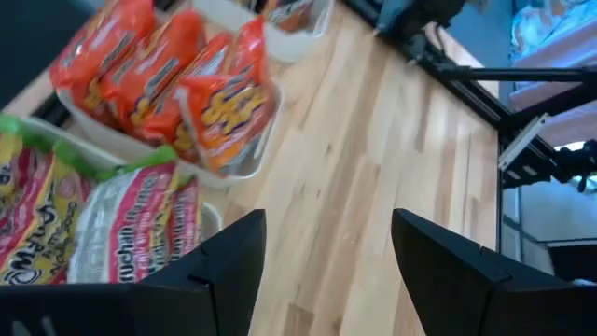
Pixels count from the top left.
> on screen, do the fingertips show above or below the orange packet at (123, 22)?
below
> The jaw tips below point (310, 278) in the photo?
no
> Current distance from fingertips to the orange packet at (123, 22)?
11.1 in
